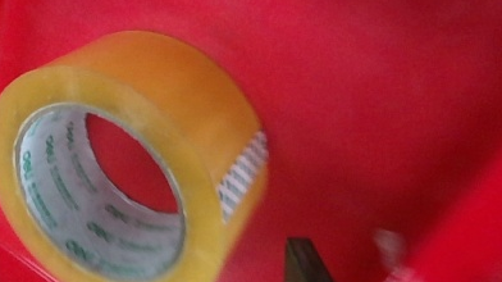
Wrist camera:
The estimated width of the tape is eleven centimetres.
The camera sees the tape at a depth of twenty-five centimetres.
